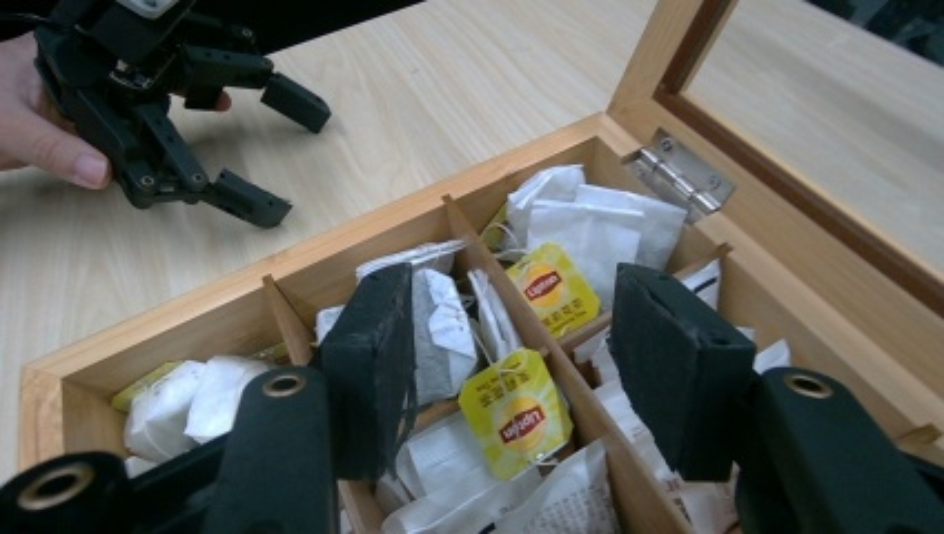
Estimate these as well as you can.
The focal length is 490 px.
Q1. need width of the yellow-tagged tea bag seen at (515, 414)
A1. roughly 28 mm

